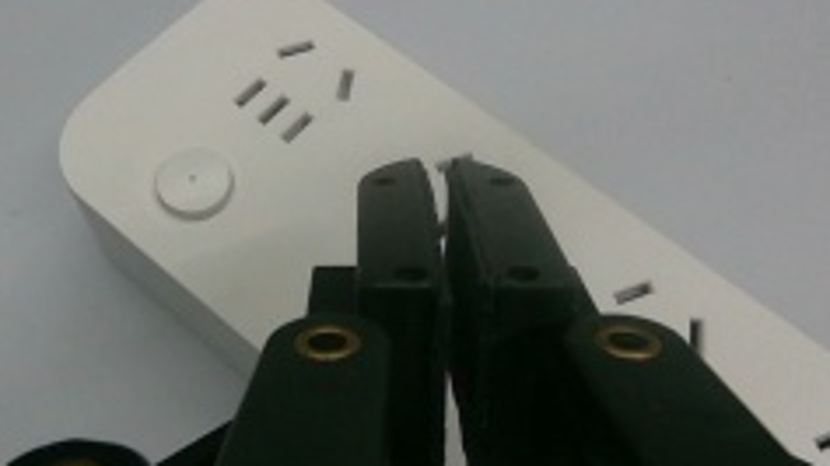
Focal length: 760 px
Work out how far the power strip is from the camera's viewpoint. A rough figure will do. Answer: About 6 inches
